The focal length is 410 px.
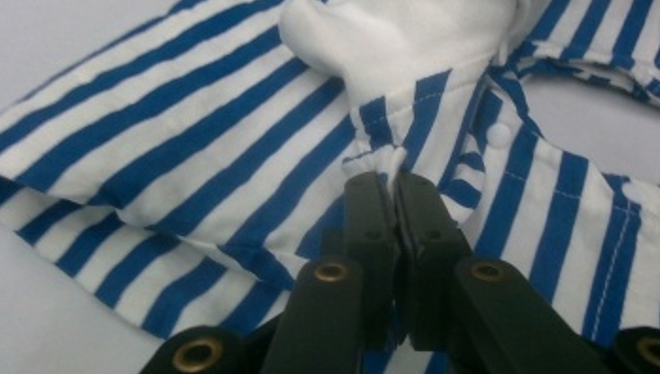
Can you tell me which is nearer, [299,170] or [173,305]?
[173,305]

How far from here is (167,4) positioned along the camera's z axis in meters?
0.207

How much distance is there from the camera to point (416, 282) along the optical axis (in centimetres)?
7.6

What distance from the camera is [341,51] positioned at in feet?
0.477

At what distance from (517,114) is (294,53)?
0.093 metres

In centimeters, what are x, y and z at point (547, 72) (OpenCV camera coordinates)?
(9.7, -5.1, 17.7)

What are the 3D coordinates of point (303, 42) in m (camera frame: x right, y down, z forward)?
(-0.010, -0.055, 0.157)

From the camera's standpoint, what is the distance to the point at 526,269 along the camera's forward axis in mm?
130

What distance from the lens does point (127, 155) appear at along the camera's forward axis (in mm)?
147

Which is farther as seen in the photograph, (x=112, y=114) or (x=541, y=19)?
(x=541, y=19)

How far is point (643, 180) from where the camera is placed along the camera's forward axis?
5.93 inches

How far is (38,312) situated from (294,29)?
127mm

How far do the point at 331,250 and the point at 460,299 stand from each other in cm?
3.0

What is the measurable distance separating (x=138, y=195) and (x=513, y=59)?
6.27 inches

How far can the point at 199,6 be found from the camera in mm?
198

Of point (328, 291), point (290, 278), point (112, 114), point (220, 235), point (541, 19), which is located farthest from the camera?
point (541, 19)

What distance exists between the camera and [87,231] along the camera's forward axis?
14.0 cm

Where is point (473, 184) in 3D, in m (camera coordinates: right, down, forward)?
(0.047, -0.001, 0.132)

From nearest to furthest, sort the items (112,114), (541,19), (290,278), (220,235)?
1. (290,278)
2. (220,235)
3. (112,114)
4. (541,19)

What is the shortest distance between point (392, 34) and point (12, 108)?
0.148m

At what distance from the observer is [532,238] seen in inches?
5.32

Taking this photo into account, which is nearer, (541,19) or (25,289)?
(25,289)

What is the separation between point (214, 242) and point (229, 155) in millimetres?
35
